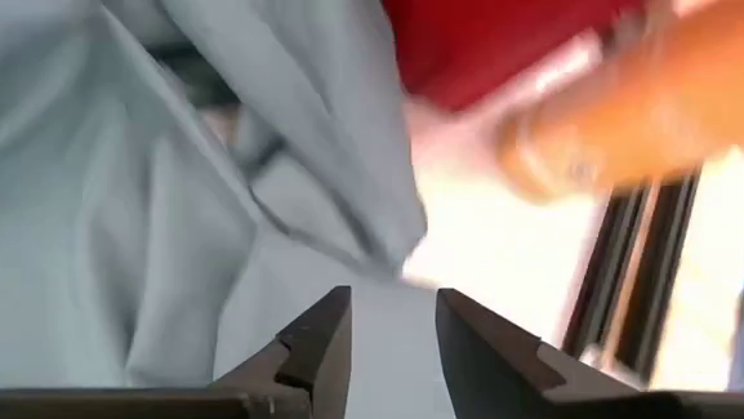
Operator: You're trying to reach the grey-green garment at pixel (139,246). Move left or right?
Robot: left
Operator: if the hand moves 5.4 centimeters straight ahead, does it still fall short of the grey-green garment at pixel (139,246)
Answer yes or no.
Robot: yes
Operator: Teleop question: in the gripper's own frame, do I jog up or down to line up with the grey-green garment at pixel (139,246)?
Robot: down
